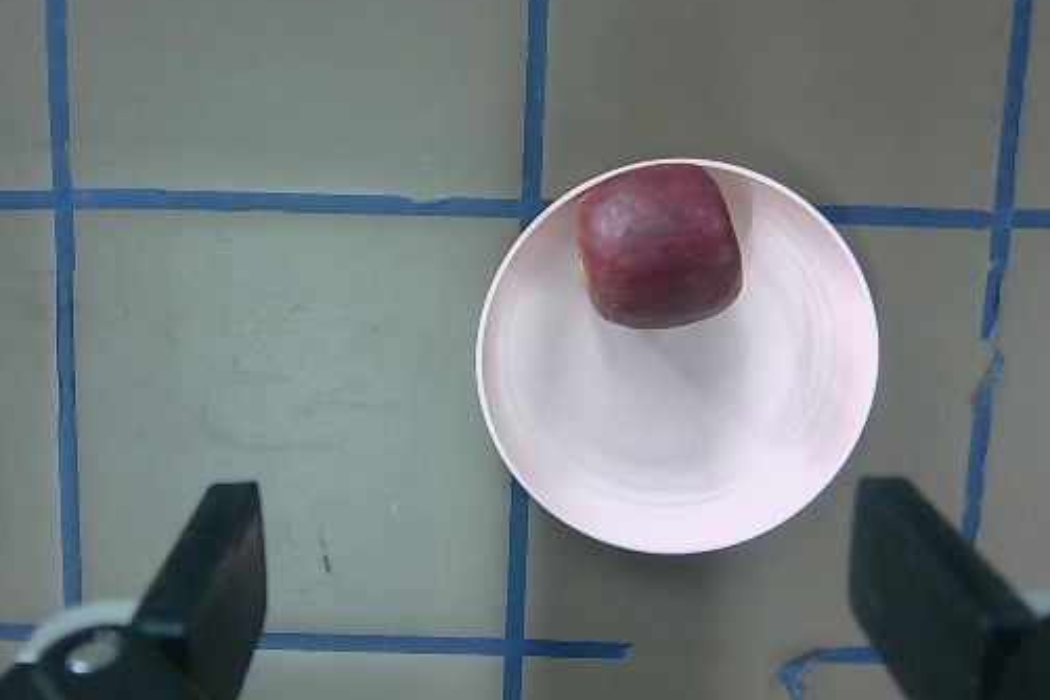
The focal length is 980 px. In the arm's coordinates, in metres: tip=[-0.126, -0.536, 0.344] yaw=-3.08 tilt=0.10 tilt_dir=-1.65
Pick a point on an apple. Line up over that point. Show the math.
Apple: pixel (661, 254)
Spot straight below the gripper: (515, 271)
Offset right in the image ≈ 0.063 m
Offset up in the image ≈ 0.012 m
Image right, in the arm's axes = (cos(yaw), sin(yaw)) = (cos(-3.08), sin(-3.08)) = (-0.998, -0.062)
Image up, in the arm's axes = (-sin(yaw), cos(yaw)) = (0.062, -0.998)
Move = offset right × image right + offset up × image up = 0.063 × (-0.998, -0.062) + 0.012 × (0.062, -0.998) = (-0.062, -0.016) m
Goal = tip + move = (-0.126, -0.536) + (-0.062, -0.016) = (-0.188, -0.552) m
Distance to move = √((-0.062)² + (-0.016)²) = 0.064 m
Lined up already (within 0.02 m)? 0.064 ≥ 0.02, so no
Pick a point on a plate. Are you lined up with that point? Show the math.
Plate: pixel (684, 439)
Spot straight below the gripper: (515, 271)
Offset right in the image ≈ 0.088 m
Offset up in the image ≈ -0.092 m
Image right, in the arm's axes = (cos(yaw), sin(yaw)) = (cos(-3.08), sin(-3.08)) = (-0.998, -0.062)
Image up, in the arm's axes = (-sin(yaw), cos(yaw)) = (0.062, -0.998)
Move = offset right × image right + offset up × image up = 0.088 × (-0.998, -0.062) + (-0.092) × (0.062, -0.998) = (-0.094, 0.086) m
Goal = tip + move = (-0.126, -0.536) + (-0.094, 0.086) = (-0.220, -0.450) m
Distance to move = √((-0.094)² + 0.086²) = 0.127 m
Lined up (within 0.02 m)? 0.127 ≥ 0.02, so no
